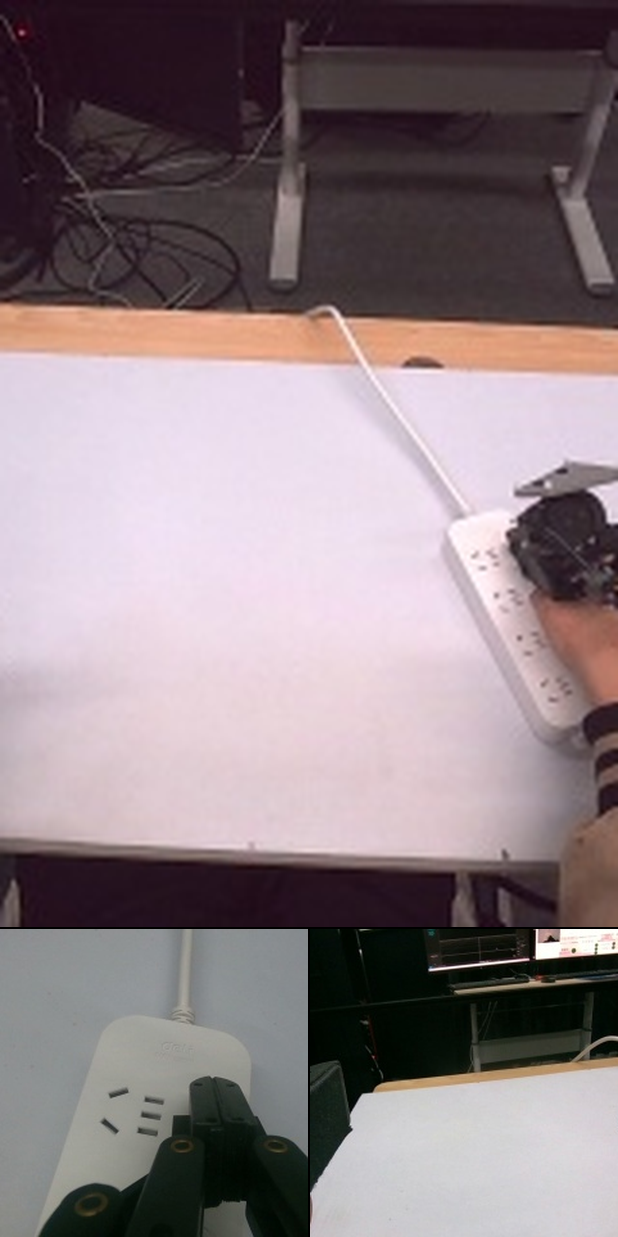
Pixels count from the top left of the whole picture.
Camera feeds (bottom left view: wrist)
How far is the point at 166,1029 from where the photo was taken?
131mm

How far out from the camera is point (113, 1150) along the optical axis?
10.6 centimetres

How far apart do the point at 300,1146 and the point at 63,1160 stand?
0.115 meters

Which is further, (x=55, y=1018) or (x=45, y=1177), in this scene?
(x=55, y=1018)

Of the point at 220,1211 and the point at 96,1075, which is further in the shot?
the point at 96,1075

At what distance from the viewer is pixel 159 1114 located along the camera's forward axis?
4.46 inches

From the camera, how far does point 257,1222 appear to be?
0.067 metres

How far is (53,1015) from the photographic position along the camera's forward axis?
6.47 inches

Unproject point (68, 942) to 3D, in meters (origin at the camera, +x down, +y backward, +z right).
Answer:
(-0.093, -0.189, -0.056)

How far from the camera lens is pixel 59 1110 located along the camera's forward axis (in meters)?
0.141

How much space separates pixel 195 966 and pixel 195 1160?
158 millimetres

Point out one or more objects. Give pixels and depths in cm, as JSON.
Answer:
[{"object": "strip", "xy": [166, 1057], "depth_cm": 12.5}]

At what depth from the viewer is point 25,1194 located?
4.92 inches

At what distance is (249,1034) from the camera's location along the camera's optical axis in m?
0.167

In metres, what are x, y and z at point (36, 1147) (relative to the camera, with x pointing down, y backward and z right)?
(0.030, -0.133, -0.053)

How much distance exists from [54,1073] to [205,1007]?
0.097 metres

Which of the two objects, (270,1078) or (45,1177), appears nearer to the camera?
(45,1177)

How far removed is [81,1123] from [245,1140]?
0.065m
